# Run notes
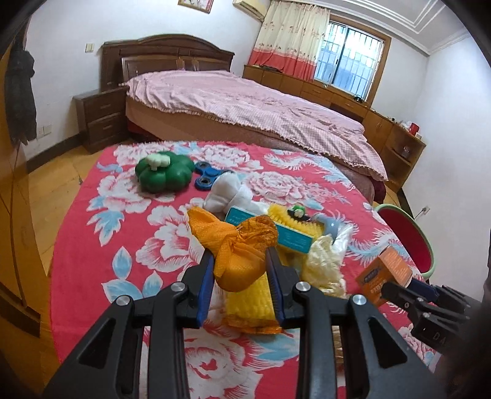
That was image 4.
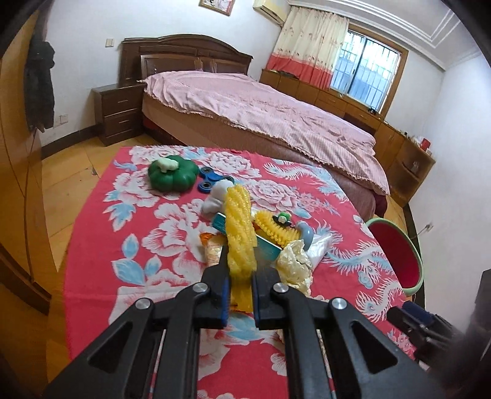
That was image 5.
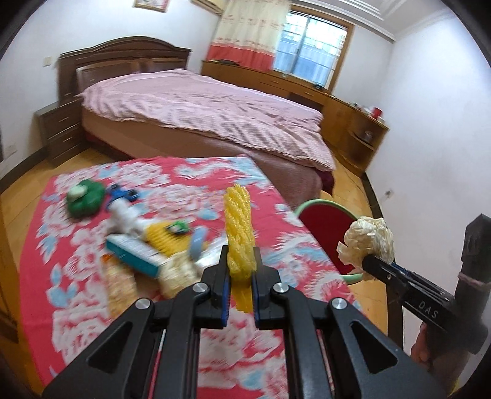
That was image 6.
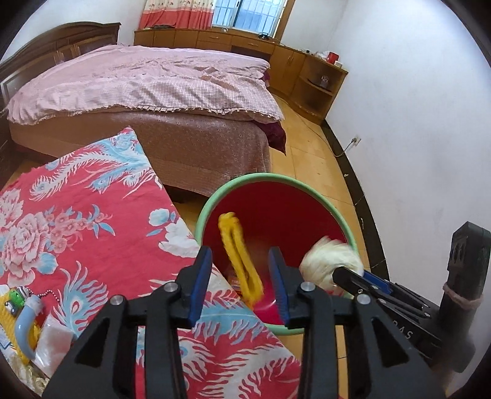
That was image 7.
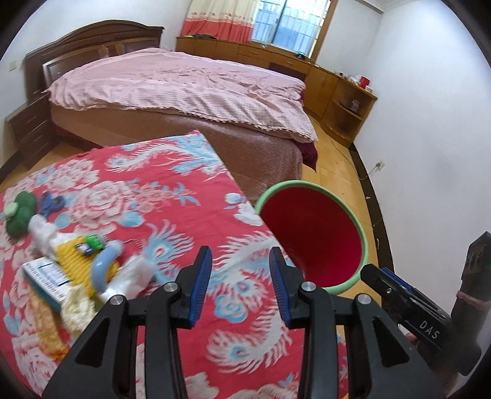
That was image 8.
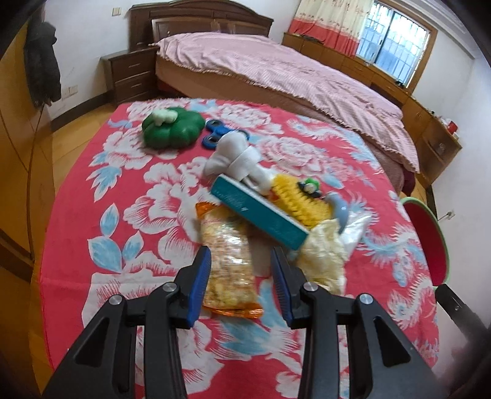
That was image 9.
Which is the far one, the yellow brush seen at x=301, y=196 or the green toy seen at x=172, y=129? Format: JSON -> {"value": "green toy"}
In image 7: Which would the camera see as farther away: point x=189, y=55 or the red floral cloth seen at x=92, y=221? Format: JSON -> {"value": "point x=189, y=55"}
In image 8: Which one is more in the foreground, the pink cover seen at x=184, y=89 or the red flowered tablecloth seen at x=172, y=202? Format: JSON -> {"value": "red flowered tablecloth"}
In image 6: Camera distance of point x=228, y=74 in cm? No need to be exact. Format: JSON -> {"value_cm": 271}
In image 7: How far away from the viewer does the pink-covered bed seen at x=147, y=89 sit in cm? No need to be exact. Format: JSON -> {"value_cm": 54}
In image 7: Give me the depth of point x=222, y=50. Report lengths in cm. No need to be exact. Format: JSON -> {"value_cm": 205}
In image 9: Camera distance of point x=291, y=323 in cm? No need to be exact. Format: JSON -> {"value_cm": 7}
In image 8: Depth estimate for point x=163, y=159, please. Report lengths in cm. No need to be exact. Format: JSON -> {"value_cm": 32}
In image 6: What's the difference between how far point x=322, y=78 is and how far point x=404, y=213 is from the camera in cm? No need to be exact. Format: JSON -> {"value_cm": 160}
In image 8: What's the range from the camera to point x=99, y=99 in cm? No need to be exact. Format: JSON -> {"value_cm": 68}
